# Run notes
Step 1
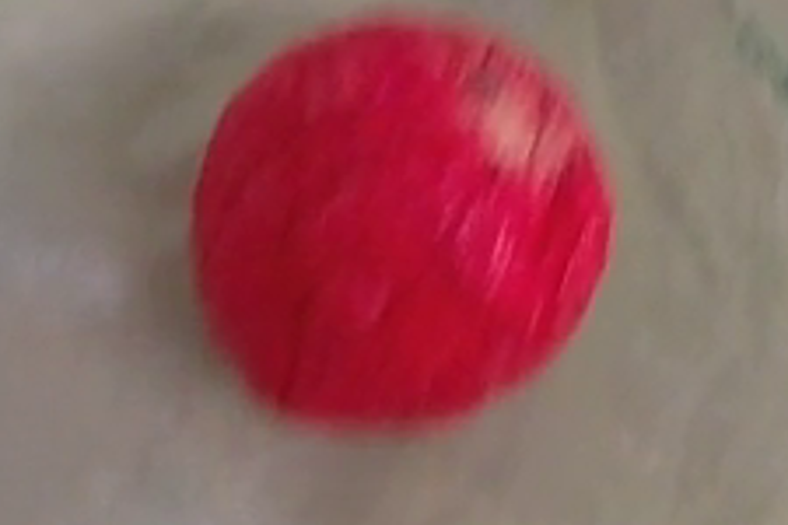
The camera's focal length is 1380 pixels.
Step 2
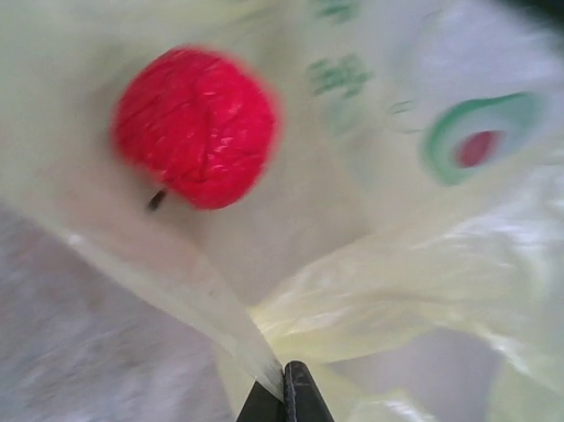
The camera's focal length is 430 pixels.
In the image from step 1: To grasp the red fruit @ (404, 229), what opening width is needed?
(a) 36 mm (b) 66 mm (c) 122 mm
b
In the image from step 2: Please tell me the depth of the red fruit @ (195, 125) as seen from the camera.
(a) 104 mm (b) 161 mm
b
